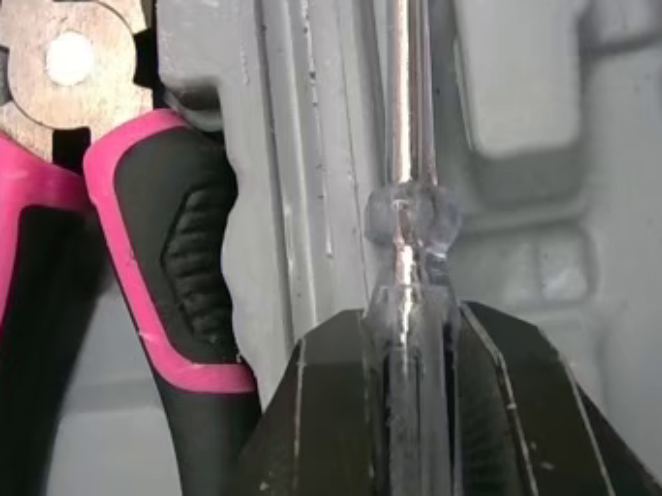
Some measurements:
Looking at point (x=515, y=345) and point (x=339, y=293), the one further back is point (x=339, y=293).
Point (x=59, y=204) is at a depth of 0.123 m.
Between point (x=239, y=26) and point (x=45, y=66), the distance is 0.033 m.
The straight-line distance between point (x=59, y=204) and point (x=136, y=359) is 0.027 m.
The camera is separated from point (x=239, y=26) by 0.119 m.
As for point (x=136, y=359) and point (x=535, y=450), the farther away is point (x=136, y=359).
The distance from the camera to point (x=45, y=66) comes out to 0.127 m.
The 3D distance between point (x=515, y=345) and point (x=535, y=450) comes to 0.020 m.
